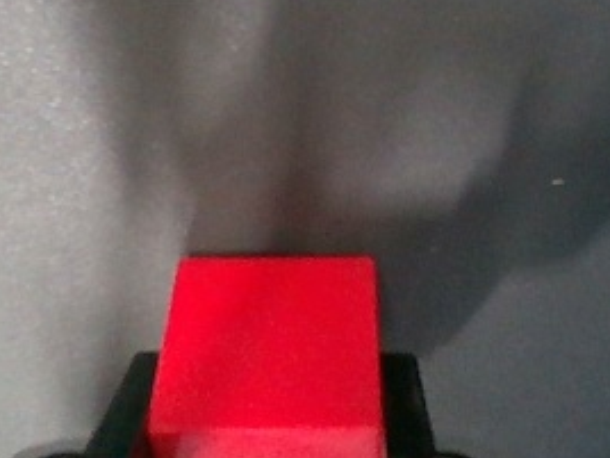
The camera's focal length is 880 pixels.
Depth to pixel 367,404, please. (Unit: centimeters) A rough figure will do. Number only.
14
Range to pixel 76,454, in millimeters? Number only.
130
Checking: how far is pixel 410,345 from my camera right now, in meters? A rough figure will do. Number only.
0.18
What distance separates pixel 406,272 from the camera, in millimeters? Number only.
166
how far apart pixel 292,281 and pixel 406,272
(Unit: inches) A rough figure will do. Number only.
1
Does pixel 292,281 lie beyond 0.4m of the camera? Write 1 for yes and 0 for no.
0
